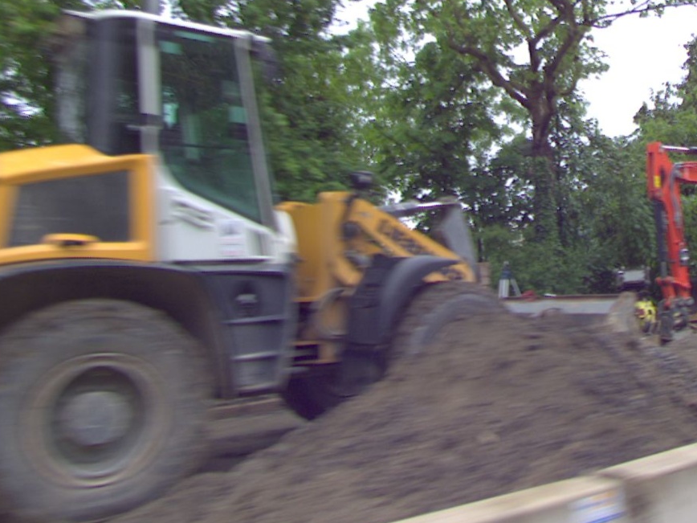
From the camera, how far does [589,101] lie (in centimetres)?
2296

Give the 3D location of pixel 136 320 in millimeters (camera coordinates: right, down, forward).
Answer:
(-1168, 321, 4864)

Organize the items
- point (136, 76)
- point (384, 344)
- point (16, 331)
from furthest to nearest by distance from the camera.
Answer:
point (136, 76)
point (384, 344)
point (16, 331)

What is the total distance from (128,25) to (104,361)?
6.74 feet

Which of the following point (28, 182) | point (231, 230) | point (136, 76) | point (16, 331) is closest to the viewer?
point (16, 331)

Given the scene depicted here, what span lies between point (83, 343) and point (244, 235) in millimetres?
1307

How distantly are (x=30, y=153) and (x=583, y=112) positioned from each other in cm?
1768

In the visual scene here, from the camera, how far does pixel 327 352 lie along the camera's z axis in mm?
6386

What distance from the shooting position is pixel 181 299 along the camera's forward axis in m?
5.55

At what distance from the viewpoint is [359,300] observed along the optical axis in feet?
20.5

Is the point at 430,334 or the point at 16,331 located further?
the point at 430,334

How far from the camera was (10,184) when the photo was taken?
16.7ft

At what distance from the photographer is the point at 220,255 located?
18.2ft

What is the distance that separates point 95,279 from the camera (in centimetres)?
539

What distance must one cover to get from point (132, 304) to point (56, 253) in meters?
0.60

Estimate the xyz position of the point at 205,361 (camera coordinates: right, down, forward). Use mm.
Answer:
(-846, 587, 5183)

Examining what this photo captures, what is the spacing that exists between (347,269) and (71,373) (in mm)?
2238

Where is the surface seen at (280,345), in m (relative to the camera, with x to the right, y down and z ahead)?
(-0.43, 0.54, 5.50)

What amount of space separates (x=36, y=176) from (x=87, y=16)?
45.4 inches

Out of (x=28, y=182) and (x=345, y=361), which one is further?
(x=345, y=361)

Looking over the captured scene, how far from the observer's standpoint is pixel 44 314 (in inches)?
186

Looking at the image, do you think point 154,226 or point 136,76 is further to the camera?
point 136,76

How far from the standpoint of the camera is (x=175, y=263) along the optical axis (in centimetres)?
552
